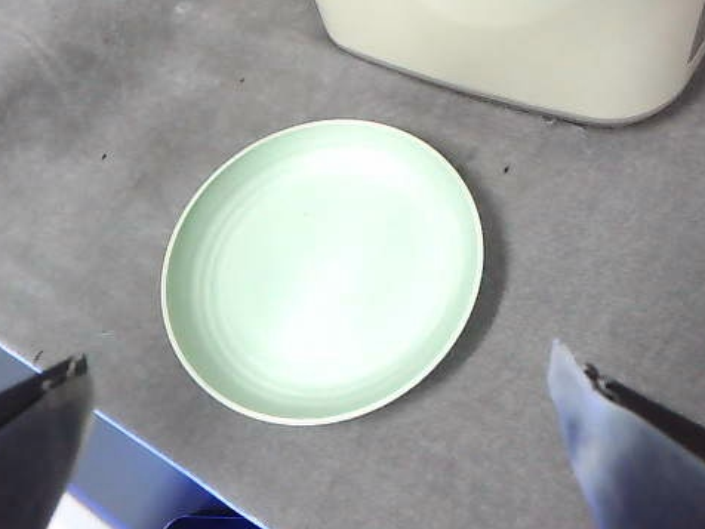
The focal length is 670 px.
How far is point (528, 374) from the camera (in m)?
0.361
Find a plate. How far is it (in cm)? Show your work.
Pixel: (320, 276)
Opposite edges: (205, 389), (439, 155)
Apparent size = √((439 - 205)² + (389 - 155)²) = 331 px
True size ≈ 19.7 cm
Depth = focal length · true size / apparent size = 670 · 19.7 / 331 = 39.9 cm
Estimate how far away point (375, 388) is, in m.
0.364
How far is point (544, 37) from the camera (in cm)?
35.6
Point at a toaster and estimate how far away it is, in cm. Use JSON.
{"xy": [570, 5], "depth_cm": 32.8}
